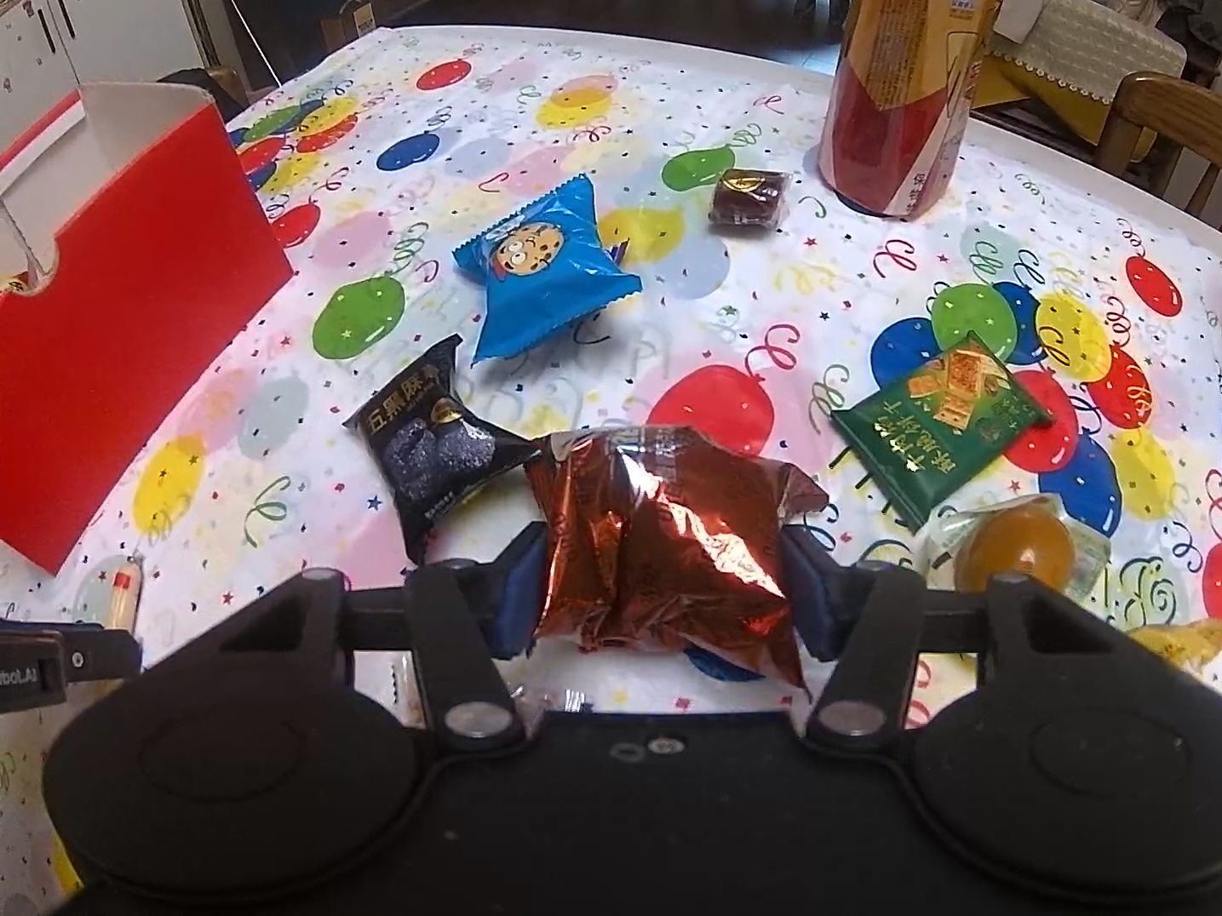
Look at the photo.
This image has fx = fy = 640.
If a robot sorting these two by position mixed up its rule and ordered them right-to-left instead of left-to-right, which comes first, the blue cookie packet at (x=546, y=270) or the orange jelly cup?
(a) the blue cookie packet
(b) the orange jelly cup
(b) the orange jelly cup
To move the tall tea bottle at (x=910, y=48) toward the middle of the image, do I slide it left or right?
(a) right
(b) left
(b) left
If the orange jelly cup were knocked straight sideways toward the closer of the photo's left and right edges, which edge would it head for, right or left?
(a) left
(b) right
(b) right
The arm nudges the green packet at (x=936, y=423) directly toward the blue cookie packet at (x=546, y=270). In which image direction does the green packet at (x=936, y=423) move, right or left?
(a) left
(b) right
(a) left
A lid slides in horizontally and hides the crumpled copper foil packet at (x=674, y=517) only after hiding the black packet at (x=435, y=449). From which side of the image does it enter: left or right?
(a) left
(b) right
(a) left
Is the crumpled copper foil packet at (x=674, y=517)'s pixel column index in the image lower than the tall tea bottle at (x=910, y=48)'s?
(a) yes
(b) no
(a) yes
